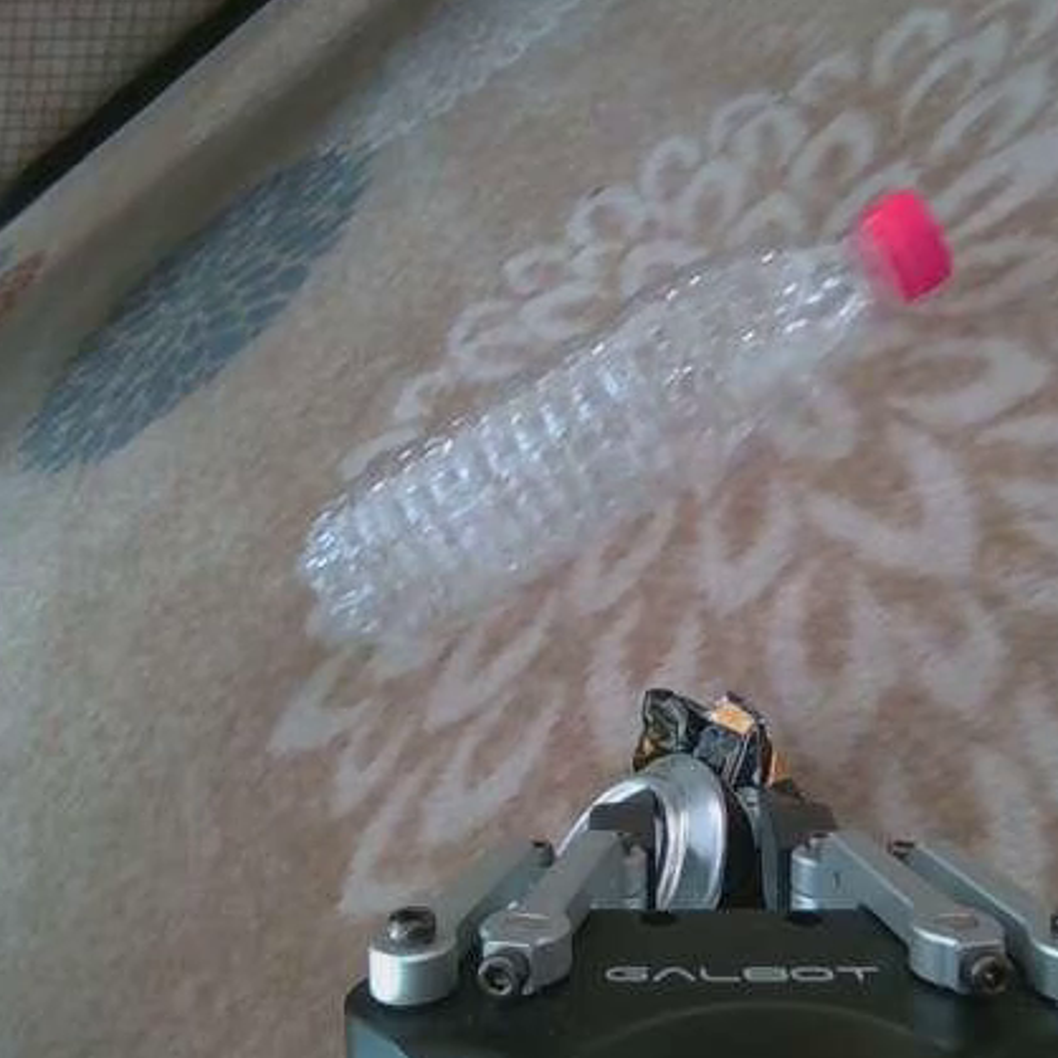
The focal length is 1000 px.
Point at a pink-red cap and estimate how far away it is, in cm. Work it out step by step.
Location: (902, 244)
Opposite edges: (875, 201), (930, 292)
Size in the image = √((930 - 875)² + (292 - 201)²) = 106 px
True size ≈ 3.2 cm
Depth = focal length × true size / size in the image = 1000 × 3.2 / 106 = 30.2 cm
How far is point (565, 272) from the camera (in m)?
0.490
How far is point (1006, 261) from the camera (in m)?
0.329
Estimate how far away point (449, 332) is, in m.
0.519
